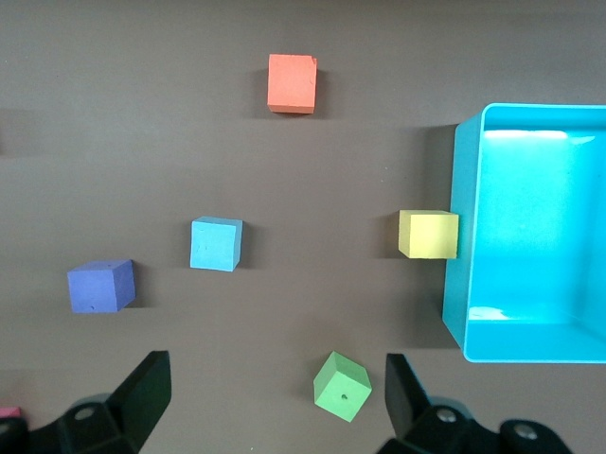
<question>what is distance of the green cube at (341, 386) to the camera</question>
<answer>51.6 cm.</answer>
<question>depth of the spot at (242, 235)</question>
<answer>54.3 cm.</answer>
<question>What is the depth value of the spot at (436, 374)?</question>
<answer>57.8 cm.</answer>
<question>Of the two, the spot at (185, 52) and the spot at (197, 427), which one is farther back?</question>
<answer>The spot at (197, 427).</answer>
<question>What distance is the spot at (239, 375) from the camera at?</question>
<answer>57.6 cm.</answer>
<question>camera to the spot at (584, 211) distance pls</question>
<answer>53.7 cm.</answer>
